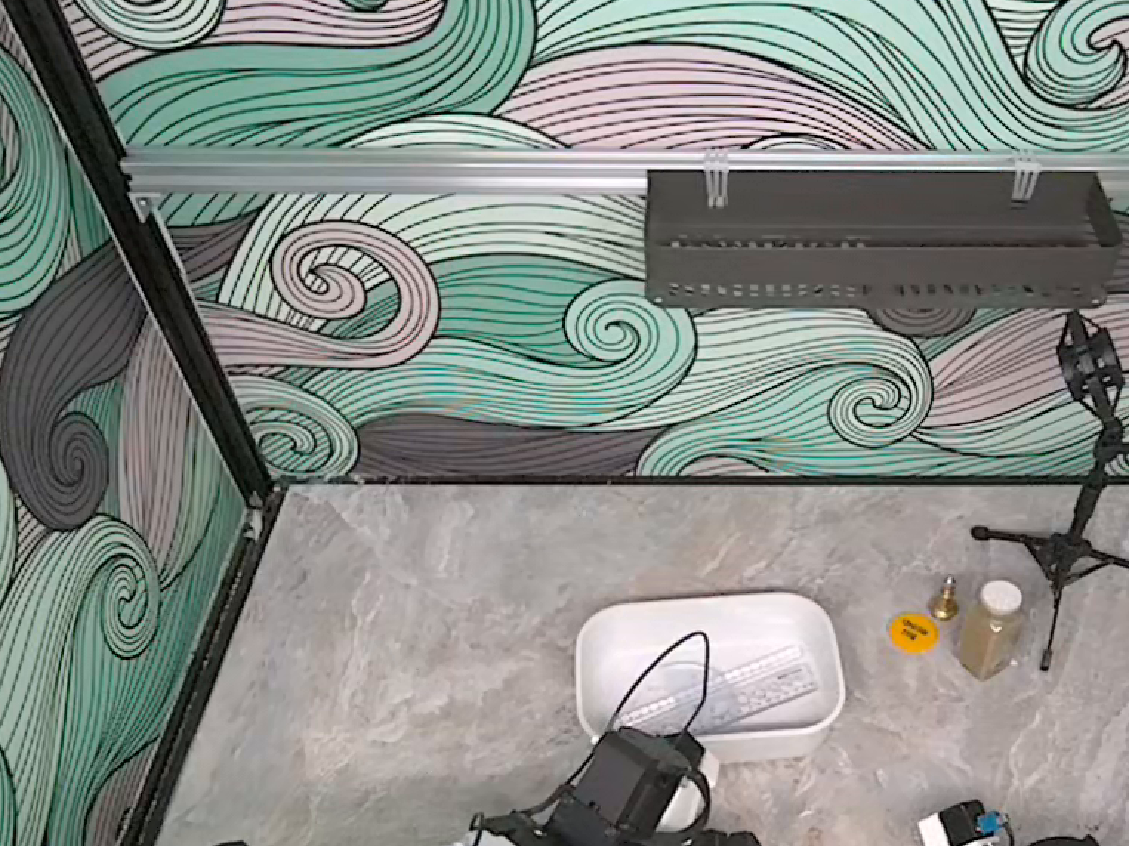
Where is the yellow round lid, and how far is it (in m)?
(909, 632), 1.099 m
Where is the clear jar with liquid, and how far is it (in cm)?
(990, 635), 100.7 cm
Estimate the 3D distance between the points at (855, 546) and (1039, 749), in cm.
29.5
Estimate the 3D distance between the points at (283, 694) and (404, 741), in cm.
14.0
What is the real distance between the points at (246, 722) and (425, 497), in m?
0.329
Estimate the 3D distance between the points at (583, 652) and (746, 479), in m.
0.339
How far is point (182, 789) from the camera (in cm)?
99.0
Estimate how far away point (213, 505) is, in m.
1.191
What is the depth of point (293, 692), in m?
1.055
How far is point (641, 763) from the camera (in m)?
0.707
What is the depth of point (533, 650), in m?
1.087
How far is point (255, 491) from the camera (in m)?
1.258
